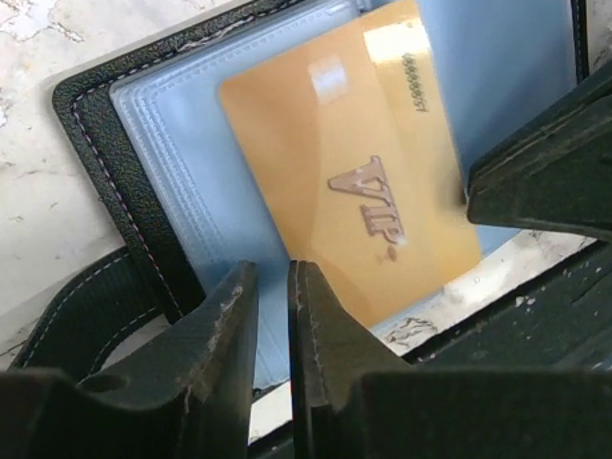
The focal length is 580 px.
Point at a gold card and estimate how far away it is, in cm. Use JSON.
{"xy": [335, 107], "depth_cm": 14.4}
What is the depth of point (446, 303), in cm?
20.1
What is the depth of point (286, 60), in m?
0.14
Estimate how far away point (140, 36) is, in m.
0.13
